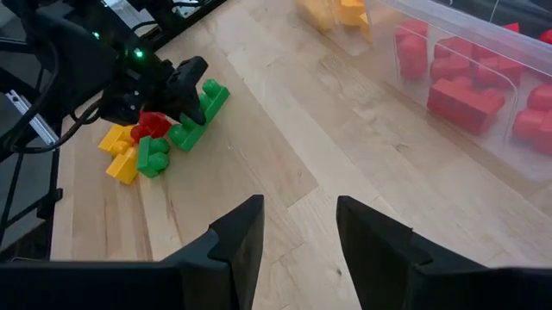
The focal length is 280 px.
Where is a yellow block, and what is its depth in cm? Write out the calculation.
Location: (122, 170)
Opposite edges: (117, 179), (135, 148)
Apparent size = √((135 - 117)² + (179 - 148)²) = 36 px
Real size ≈ 5.8 cm
Distance from the camera = focal length · real size / apparent size = 280 · 5.8 / 36 = 45.1 cm
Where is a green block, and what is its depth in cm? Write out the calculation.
Location: (152, 163)
Opposite edges: (150, 177), (155, 138)
Apparent size = √((155 - 150)² + (177 - 138)²) = 39 px
Real size ≈ 6.4 cm
Distance from the camera = focal length · real size / apparent size = 280 · 6.4 / 39 = 45.9 cm
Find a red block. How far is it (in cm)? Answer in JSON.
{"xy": [539, 100], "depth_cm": 19.0}
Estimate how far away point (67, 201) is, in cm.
51.0
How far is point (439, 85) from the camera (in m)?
0.277
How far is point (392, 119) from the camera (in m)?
0.341
